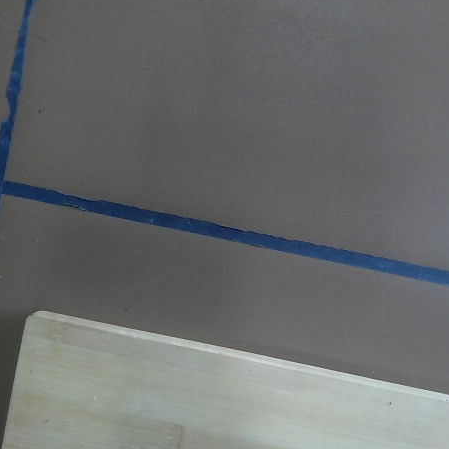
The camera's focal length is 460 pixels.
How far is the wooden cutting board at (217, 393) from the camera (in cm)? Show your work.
Physical size ≈ 28.8 cm
Endpoints: (12, 393), (433, 393)
Size in pixels = 433 - 12 = 421 px
Distance from the camera = focal length × physical size / size in pixels = 460 × 28.8 / 421 = 31.5 cm
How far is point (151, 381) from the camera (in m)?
0.32
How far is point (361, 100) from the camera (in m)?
0.32
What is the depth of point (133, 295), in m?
0.33
